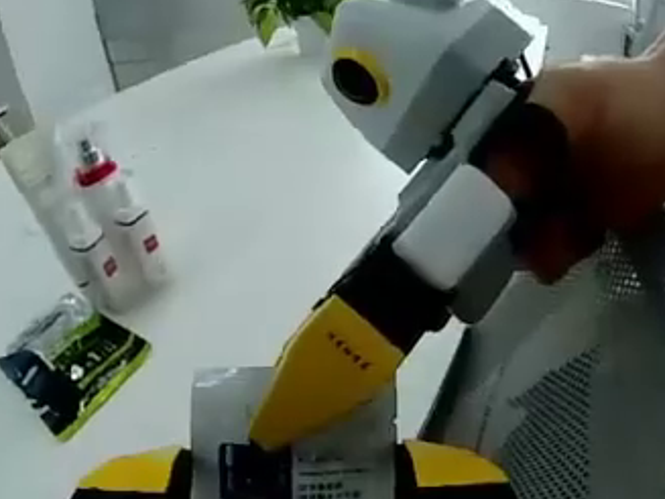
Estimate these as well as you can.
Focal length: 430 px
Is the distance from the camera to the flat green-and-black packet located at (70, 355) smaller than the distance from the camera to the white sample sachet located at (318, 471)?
Nope

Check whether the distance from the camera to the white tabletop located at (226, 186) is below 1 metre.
Yep

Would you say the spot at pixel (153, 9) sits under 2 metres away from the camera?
Nope

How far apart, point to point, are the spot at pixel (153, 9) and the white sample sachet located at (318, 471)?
3.546 metres

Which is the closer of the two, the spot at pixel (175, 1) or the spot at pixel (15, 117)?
The spot at pixel (15, 117)

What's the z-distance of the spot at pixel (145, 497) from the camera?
0.072 metres

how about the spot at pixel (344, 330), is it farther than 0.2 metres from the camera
Nope

